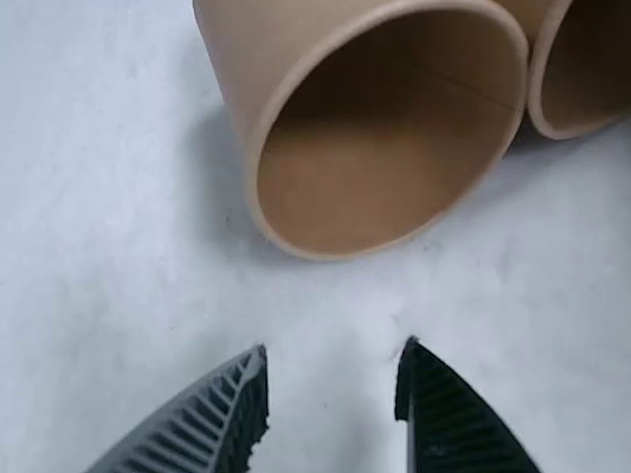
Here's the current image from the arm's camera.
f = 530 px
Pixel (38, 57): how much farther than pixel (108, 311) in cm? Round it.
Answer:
6 cm
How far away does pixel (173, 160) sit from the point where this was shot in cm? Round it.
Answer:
19 cm
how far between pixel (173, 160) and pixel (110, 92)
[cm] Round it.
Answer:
5 cm
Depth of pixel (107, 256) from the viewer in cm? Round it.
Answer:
19 cm
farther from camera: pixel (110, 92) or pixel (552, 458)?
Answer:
pixel (110, 92)
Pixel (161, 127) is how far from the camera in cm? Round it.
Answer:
20 cm
